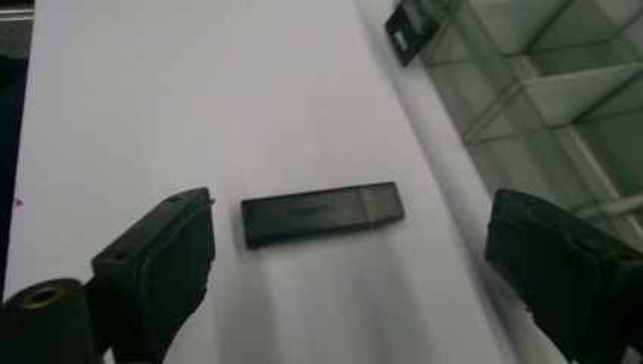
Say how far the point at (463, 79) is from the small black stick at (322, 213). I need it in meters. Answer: 0.09 m
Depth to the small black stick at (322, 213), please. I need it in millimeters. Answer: 121 mm
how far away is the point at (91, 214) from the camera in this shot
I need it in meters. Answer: 0.12 m
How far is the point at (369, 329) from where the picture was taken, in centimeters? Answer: 11 cm
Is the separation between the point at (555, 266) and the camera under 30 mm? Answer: no
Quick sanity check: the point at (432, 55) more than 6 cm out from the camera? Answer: yes
